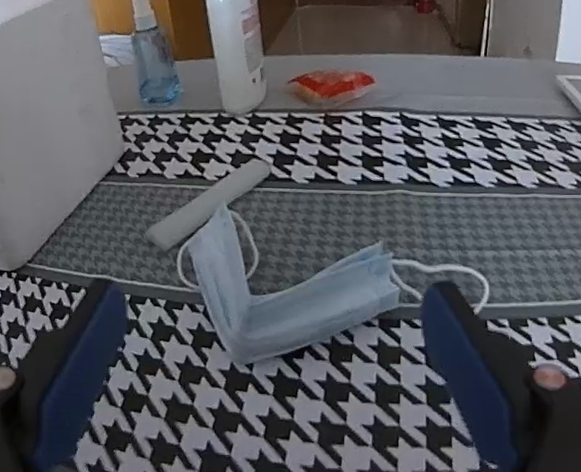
distance camera to the spot at (336, 450) - 189 mm.
distance camera to the spot at (512, 416) - 70 mm.
distance camera to the spot at (442, 75) - 479 mm.
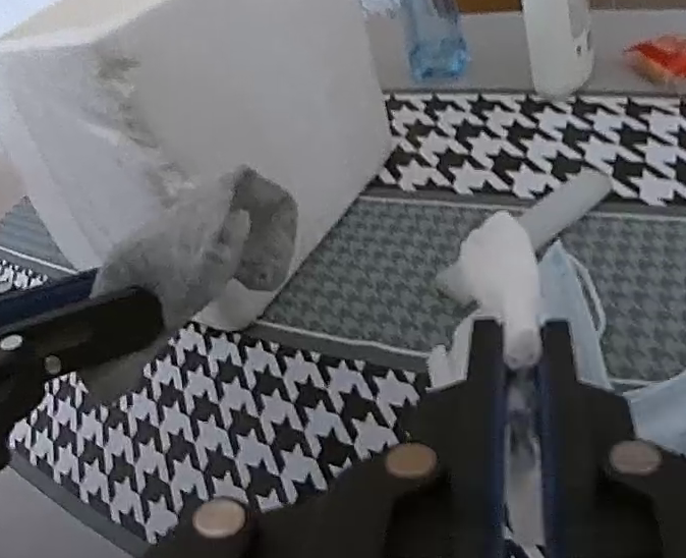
distance camera to the spot at (402, 467) - 80 mm.
distance camera to the spot at (279, 324) - 317 mm.
distance camera to the spot at (445, 14) - 435 mm.
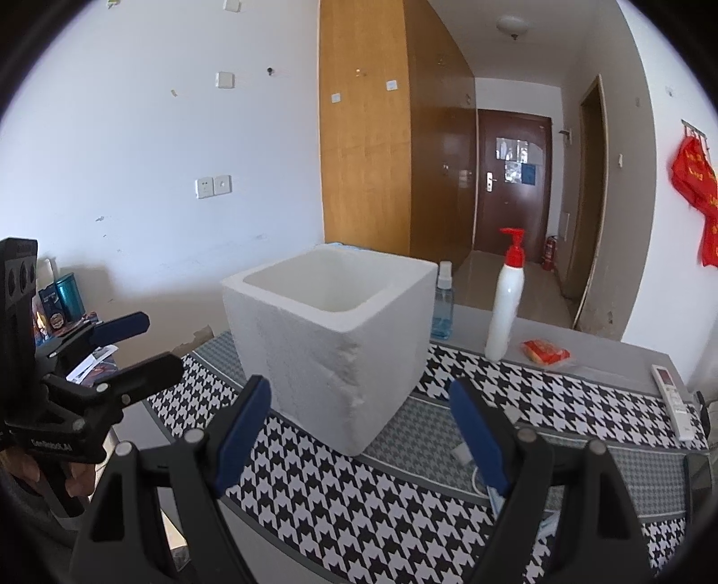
distance camera to the spot at (384, 528) - 184 mm.
distance camera to the spot at (350, 70) - 1160 mm.
distance camera to the spot at (218, 298) - 1184 mm.
